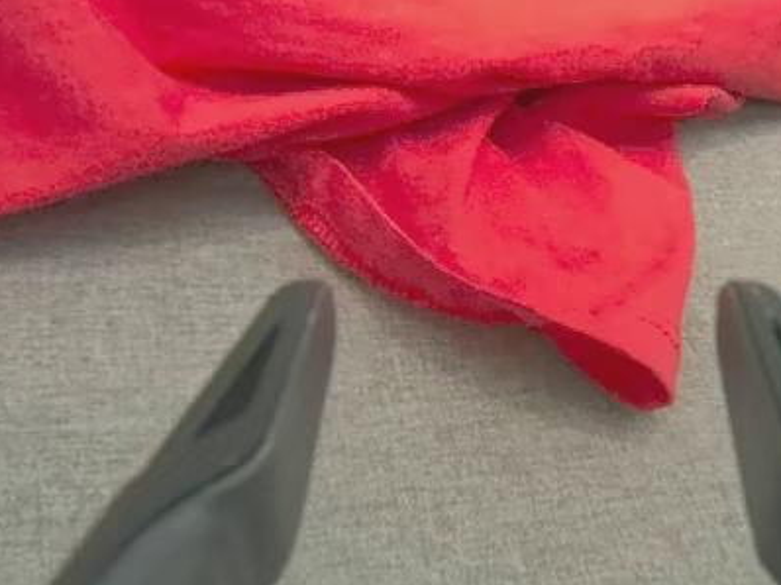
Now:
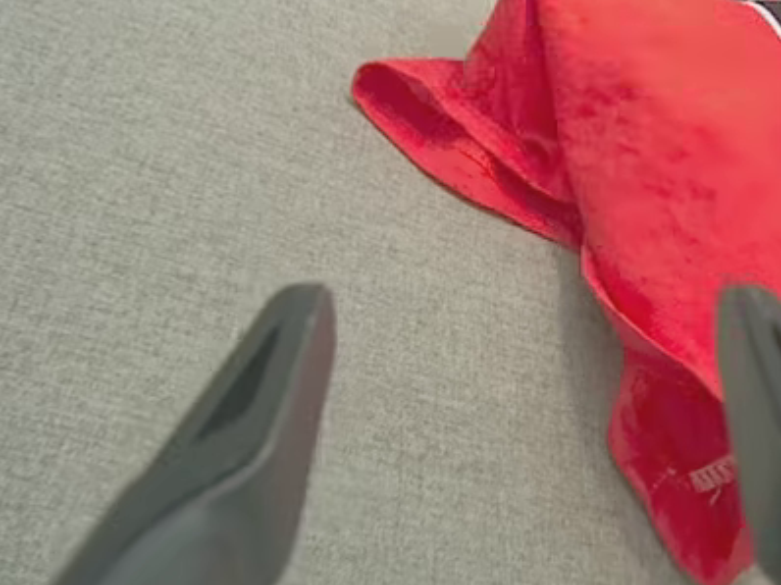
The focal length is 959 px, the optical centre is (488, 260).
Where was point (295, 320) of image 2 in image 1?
on the gripper
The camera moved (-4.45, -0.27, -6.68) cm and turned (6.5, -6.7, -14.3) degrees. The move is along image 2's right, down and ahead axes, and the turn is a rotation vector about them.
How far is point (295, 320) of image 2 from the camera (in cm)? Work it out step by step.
Match in image 1: it moves with the camera, so can't triangulate
Estimated depth ≈ 9.7 cm
